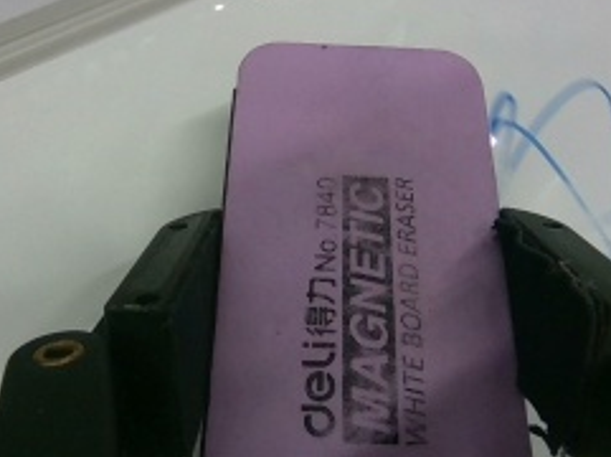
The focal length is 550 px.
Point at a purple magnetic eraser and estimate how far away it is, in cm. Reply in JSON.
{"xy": [368, 443], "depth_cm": 7.6}
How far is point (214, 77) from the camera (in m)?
0.146
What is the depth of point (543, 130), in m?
0.141
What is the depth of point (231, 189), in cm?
9.1
